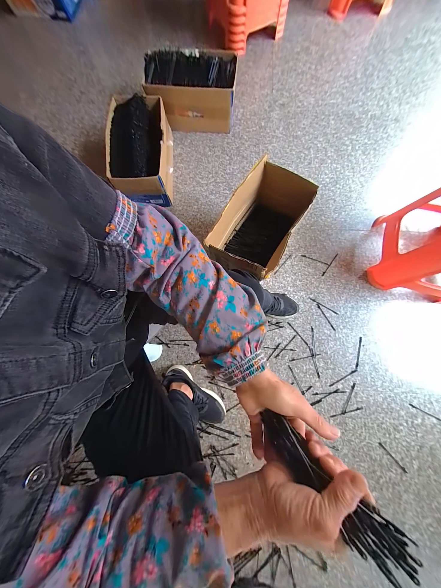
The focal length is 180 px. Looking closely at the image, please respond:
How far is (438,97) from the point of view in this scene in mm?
904

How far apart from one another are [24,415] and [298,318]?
73.5 centimetres

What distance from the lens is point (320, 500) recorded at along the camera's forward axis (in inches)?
7.25

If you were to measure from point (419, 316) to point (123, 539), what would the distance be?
1.032 metres

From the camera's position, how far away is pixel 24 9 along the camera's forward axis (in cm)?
93.4

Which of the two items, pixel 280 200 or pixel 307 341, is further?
pixel 307 341

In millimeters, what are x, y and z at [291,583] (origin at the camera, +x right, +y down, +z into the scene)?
(218, 887, 568)

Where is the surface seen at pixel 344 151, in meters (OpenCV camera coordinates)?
(0.577, -0.664, 0.860)

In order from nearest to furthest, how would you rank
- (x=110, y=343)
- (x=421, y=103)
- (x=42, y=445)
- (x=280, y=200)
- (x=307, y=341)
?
(x=42, y=445) < (x=110, y=343) < (x=280, y=200) < (x=307, y=341) < (x=421, y=103)

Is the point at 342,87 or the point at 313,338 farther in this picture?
the point at 342,87

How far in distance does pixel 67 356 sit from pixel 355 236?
98.1 centimetres

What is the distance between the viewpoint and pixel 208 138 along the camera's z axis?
0.865m

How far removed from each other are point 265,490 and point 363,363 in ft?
2.203

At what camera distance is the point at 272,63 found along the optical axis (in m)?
0.960

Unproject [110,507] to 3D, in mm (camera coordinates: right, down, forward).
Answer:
(-134, 262, 227)

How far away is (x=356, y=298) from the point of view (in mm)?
724

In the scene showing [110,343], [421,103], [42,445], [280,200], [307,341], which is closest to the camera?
[42,445]

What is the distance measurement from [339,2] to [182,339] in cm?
198.5

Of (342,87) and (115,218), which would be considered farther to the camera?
(342,87)

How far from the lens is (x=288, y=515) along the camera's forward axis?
0.599ft

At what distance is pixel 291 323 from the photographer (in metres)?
0.717

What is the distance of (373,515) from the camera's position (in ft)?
0.598

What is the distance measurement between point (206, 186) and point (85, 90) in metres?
0.831
